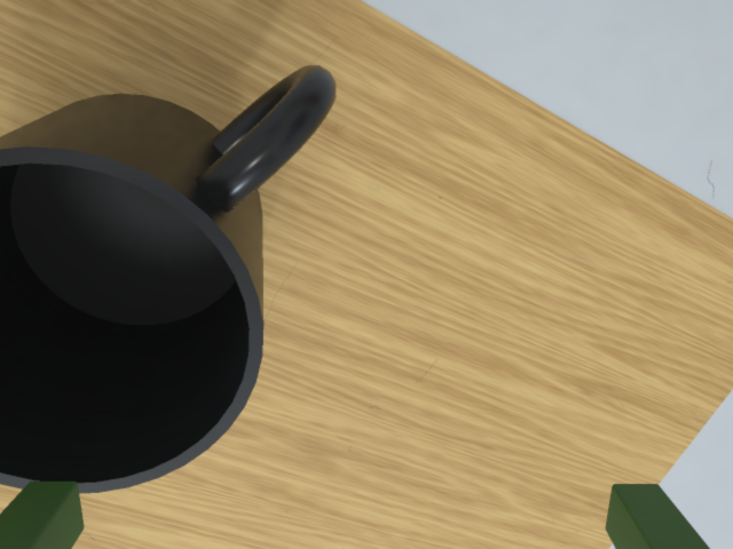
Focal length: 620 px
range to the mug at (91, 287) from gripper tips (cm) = 13
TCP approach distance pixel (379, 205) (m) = 0.12
